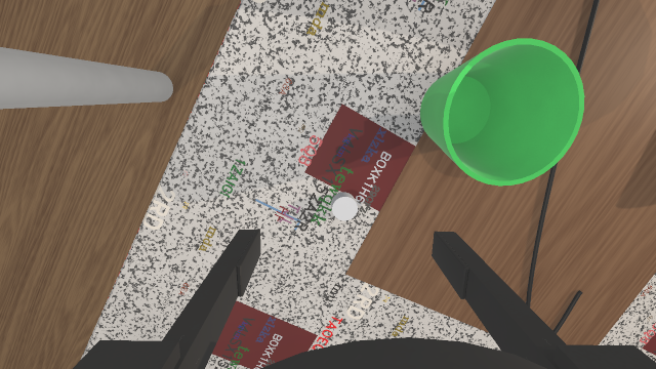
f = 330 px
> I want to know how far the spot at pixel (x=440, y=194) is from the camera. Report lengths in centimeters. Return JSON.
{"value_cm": 27.4}
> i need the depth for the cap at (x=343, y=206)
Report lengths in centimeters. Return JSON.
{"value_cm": 25.9}
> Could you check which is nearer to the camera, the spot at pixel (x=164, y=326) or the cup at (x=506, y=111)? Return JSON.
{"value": "cup at (x=506, y=111)"}
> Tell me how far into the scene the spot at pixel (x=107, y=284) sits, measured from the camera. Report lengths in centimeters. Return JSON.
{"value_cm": 118.0}
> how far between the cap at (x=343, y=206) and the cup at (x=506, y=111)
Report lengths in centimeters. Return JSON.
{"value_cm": 13.8}
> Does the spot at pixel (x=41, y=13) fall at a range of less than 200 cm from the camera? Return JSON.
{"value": true}
